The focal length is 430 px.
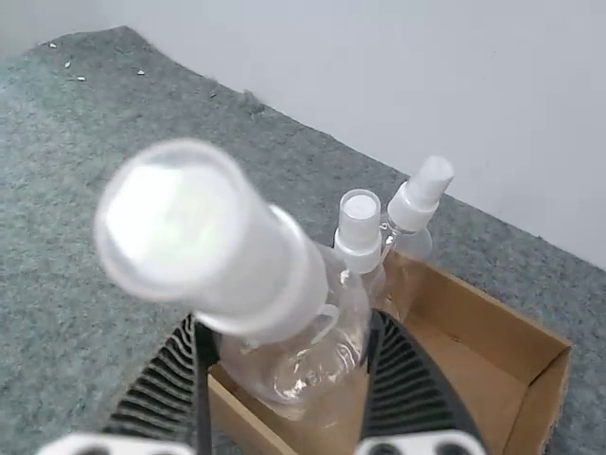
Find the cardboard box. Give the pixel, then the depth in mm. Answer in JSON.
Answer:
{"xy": [492, 333], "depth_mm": 284}

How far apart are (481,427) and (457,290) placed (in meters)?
0.086

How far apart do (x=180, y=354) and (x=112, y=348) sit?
0.223 metres

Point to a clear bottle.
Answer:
(208,237)

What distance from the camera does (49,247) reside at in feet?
1.118

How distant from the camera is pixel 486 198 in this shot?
1.369ft

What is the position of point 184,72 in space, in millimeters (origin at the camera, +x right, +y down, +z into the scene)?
(-167, -203, 559)

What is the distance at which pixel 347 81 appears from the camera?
0.436m

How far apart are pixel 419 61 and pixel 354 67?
7.0cm

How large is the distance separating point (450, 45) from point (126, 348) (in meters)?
0.339

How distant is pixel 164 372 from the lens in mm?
91

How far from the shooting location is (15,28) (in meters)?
0.801

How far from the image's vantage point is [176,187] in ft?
0.204

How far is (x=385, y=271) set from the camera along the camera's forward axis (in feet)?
0.824

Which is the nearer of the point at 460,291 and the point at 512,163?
the point at 460,291

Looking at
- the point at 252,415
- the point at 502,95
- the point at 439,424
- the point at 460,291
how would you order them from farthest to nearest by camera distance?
the point at 502,95, the point at 460,291, the point at 252,415, the point at 439,424

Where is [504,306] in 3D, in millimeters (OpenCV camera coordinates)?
(121, 49, 270)

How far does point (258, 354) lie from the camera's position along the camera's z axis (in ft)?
0.348
